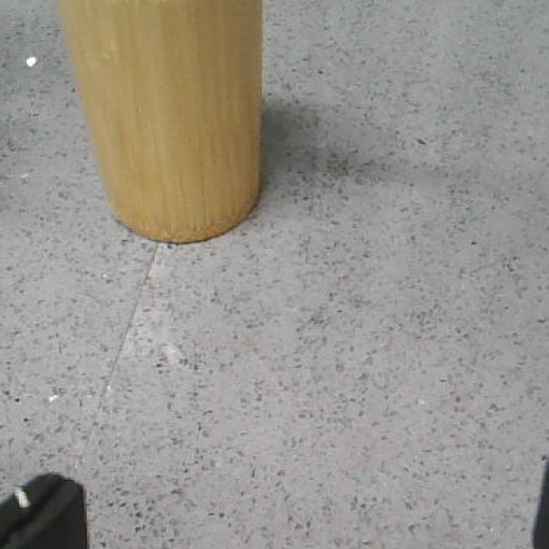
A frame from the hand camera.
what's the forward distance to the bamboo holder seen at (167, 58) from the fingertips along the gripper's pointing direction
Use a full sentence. The fingertips would draw even with the bamboo holder seen at (167, 58) after a forward move of 18.7 centimeters.
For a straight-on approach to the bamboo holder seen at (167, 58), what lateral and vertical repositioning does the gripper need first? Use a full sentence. To line the gripper up with the bamboo holder seen at (167, 58), it should move 5.1 centimeters left and 6.8 centimeters up.
